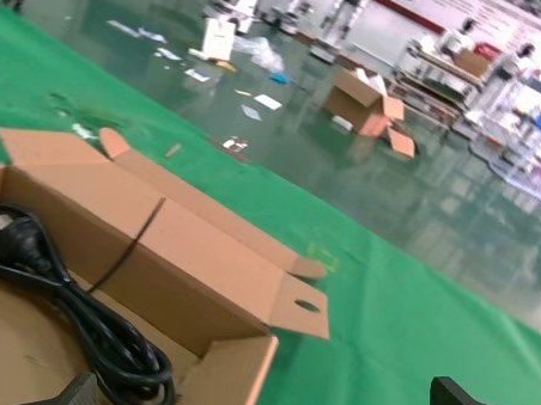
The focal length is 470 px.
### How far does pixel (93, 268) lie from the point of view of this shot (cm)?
Maybe 34.7 centimetres.

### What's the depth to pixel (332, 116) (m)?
Approximately 4.153 metres.

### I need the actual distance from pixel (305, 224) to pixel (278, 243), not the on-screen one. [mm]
86 millimetres or so.

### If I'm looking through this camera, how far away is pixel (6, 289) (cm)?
Looks like 30.9 centimetres.

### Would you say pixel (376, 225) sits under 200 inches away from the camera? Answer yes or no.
Yes.

